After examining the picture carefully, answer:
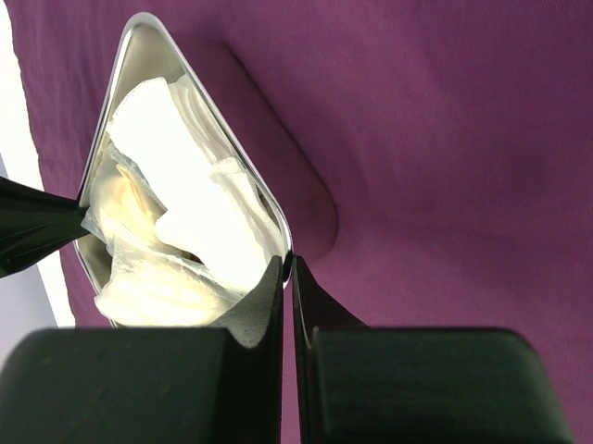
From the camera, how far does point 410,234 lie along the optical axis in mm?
156

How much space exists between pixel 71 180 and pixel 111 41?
7.48 inches

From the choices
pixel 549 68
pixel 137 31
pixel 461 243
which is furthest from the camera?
pixel 137 31

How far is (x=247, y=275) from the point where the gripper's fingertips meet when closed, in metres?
0.046

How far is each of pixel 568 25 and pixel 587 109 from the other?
1.03 inches

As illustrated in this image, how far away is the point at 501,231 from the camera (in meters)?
0.132

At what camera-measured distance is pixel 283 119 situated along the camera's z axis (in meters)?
0.188

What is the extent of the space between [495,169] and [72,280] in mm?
526

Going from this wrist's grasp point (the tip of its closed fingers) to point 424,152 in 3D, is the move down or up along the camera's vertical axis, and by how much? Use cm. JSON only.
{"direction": "up", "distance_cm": 4.8}

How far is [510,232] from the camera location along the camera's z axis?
13.0 centimetres

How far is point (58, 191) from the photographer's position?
1.450ft

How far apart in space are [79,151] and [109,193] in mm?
147

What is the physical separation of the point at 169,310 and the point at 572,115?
229 millimetres

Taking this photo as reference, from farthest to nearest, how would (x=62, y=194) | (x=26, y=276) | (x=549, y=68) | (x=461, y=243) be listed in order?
(x=26, y=276)
(x=62, y=194)
(x=461, y=243)
(x=549, y=68)

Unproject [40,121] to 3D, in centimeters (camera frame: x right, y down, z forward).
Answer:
(-30.3, -11.9, 42.6)

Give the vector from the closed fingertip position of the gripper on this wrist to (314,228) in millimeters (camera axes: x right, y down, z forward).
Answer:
(11, -16, 17)

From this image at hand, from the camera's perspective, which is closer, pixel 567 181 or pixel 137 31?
pixel 567 181

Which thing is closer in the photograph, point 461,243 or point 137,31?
point 461,243

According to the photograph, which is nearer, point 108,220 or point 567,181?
point 567,181

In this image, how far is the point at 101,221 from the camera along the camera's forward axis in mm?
278

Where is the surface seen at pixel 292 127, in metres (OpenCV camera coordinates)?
(0.000, -0.048, 0.185)

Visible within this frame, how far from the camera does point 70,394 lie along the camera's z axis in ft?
0.101

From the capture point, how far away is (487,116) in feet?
0.415

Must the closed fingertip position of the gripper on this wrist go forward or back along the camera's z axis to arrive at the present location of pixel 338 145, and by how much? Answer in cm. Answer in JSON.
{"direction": "forward", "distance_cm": 2.1}

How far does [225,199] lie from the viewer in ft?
0.608

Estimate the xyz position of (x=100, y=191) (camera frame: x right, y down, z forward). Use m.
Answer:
(-0.146, -0.022, 0.271)

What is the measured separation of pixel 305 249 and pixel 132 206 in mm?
154
